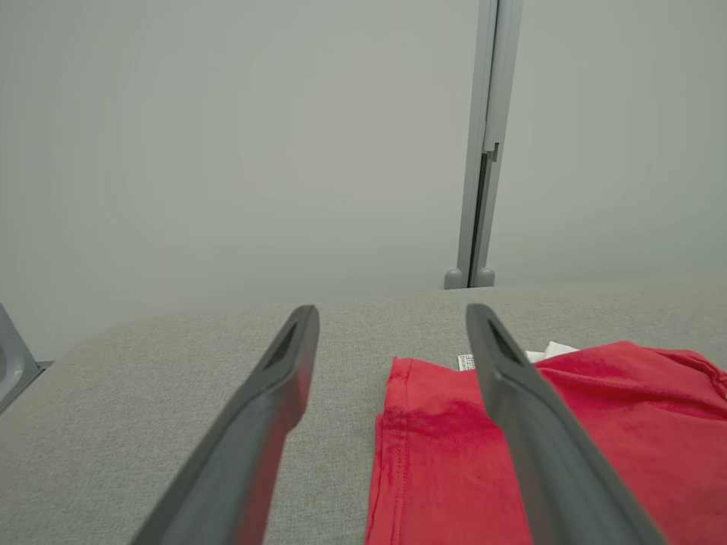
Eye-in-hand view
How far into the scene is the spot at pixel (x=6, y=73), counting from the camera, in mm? 627 mm
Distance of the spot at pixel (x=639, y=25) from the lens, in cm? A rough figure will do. 60 cm
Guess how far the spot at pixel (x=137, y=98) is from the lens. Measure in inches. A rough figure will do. 26 in
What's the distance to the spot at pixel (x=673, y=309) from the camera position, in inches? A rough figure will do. 16 in
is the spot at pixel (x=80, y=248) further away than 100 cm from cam no
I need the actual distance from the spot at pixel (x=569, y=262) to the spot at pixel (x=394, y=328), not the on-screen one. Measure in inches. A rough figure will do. 24 in
